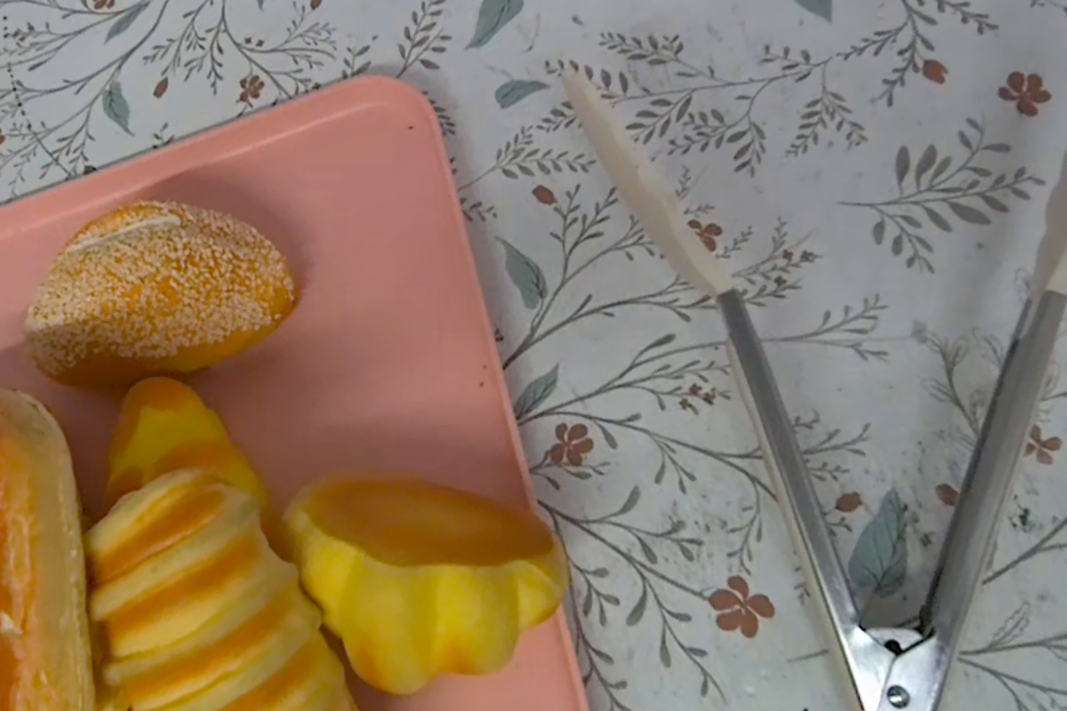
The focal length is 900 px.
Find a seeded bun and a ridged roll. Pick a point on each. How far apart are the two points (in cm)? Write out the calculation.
Seeded bun: at (159, 288), depth ~ 33.2 cm
Ridged roll: at (253, 698), depth ~ 25.4 cm
Gap across the image ~ 12.0 cm
Depth gap = 33.2 - 25.4 = 7.8 cm
Total distance = sqrt(gap across the image**2 + depth gap**2) = sqrt(12.0**2 + 7.8**2) = 14.3 cm
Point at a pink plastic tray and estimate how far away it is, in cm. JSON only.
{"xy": [406, 170], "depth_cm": 38.1}
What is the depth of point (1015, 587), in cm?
28.4
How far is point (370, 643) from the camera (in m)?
0.263
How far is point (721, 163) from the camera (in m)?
0.354
